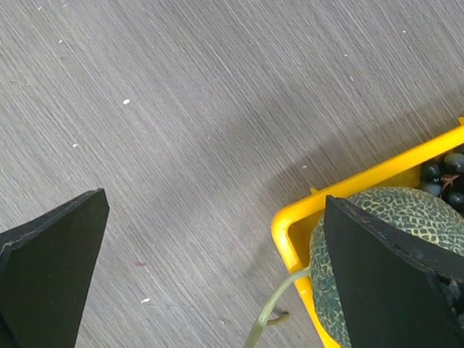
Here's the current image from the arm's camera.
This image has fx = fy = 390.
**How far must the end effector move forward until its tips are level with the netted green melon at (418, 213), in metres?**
0.045 metres forward.

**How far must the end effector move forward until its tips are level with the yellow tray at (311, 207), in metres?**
0.083 metres forward.

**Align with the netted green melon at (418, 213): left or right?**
Confirmed: right.

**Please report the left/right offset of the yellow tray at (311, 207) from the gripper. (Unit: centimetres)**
Approximately 7.3 centimetres right.

